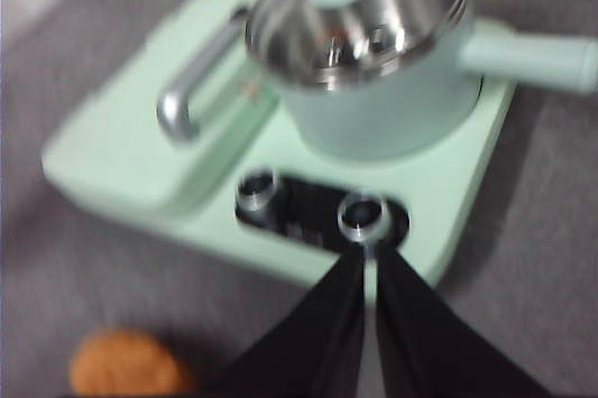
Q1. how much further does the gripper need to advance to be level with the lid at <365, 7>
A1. About 224 mm.

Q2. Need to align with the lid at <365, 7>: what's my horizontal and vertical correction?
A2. 2 mm to the left / 33 mm up.

